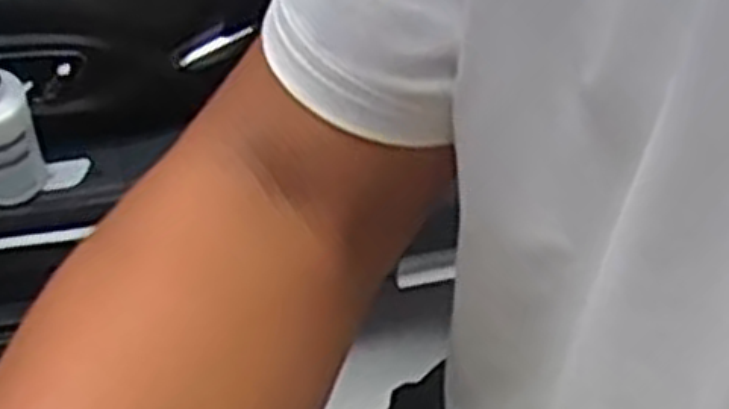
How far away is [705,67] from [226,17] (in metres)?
1.108

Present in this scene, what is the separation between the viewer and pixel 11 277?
1.305 metres

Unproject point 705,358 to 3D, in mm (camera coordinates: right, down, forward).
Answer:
(79, 36, 248)

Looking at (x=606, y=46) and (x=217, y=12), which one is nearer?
(x=606, y=46)

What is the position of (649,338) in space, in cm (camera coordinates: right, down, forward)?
(6.9, 3.2, 25.9)

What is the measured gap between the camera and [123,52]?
1.258 m

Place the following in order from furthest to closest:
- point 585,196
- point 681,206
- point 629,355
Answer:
point 585,196, point 629,355, point 681,206

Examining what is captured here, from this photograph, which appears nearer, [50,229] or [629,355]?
[629,355]

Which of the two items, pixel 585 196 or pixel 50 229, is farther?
pixel 50 229

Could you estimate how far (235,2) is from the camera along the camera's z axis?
1.297 meters

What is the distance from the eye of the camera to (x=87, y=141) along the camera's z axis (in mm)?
1278

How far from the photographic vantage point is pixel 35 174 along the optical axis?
122.0 cm

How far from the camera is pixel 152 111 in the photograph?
1307mm

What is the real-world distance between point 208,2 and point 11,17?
234mm

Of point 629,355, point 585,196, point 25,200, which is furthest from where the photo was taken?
point 25,200

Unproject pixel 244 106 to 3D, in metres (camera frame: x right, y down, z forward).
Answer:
(-0.038, -0.031, 0.336)

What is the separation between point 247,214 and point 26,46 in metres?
0.960

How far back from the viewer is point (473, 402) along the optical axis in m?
0.401

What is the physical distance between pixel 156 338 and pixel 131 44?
1015 mm

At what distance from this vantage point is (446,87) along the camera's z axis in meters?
0.295

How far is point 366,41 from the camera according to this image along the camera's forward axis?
0.290m

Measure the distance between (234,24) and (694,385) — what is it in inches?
42.82
